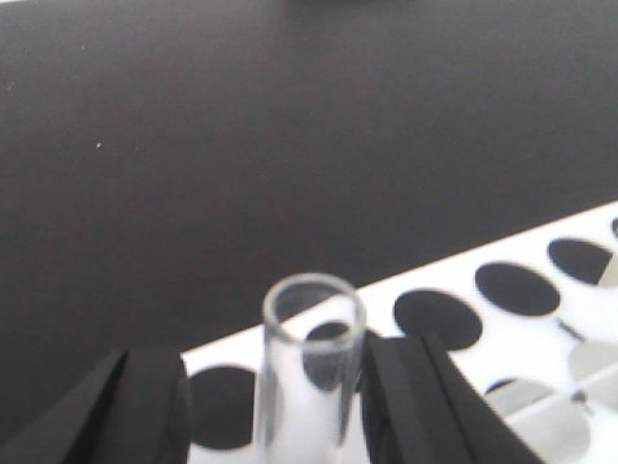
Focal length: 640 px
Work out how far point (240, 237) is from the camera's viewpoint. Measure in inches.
14.0in.
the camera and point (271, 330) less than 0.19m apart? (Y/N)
Y.
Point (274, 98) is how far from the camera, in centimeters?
49.1cm.
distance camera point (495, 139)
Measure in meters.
0.461m.
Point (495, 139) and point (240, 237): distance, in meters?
0.210m.
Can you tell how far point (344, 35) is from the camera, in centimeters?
60.0cm.
